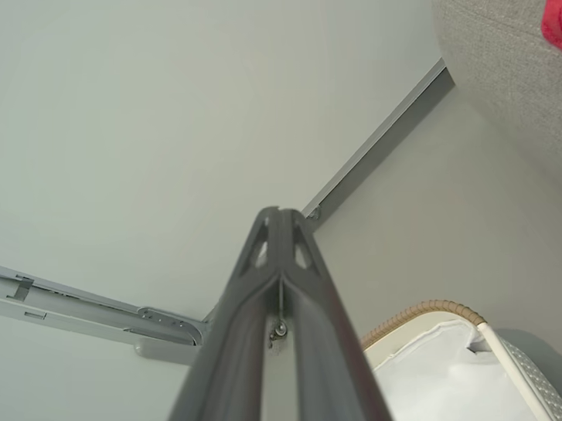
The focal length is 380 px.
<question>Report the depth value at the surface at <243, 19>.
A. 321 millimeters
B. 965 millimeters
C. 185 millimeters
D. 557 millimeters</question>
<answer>D. 557 millimeters</answer>
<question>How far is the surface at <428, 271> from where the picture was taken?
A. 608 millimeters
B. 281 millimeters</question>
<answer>A. 608 millimeters</answer>
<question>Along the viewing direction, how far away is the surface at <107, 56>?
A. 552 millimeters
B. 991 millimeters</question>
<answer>A. 552 millimeters</answer>
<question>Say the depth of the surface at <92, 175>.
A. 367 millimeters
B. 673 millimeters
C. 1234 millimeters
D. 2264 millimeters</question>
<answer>B. 673 millimeters</answer>
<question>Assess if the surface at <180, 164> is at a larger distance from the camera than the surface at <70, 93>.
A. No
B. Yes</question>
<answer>B. Yes</answer>
